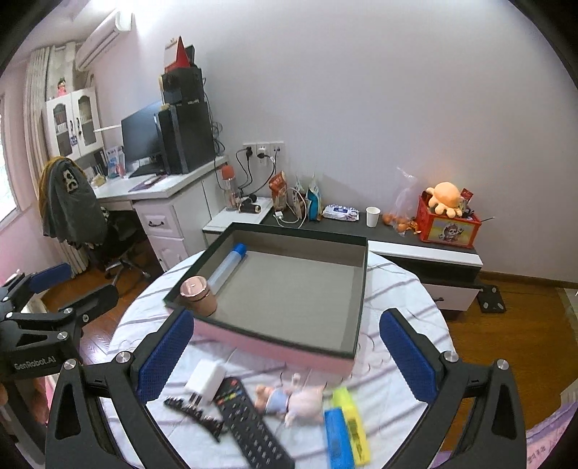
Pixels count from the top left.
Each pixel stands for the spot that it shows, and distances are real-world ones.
I'd like to know the distance between pixel (250, 342) and pixel (246, 248). Answer: 241 mm
What's the distance to pixel (132, 86) from the camera position? Answer: 1067 mm
What is the distance between the camera and pixel (246, 248)? Answer: 468 mm
what depth is pixel (155, 285) at Answer: 399 mm
Which one is farther, camera-wise: pixel (313, 144) or pixel (250, 342)? Answer: pixel (313, 144)
How far is pixel (388, 222) to pixel (310, 90)? Answer: 790 mm
What's the distance from my viewpoint to pixel (388, 222)? Answer: 1075 mm
Distance, pixel (155, 285) to pixel (132, 86)? Answer: 1753 mm
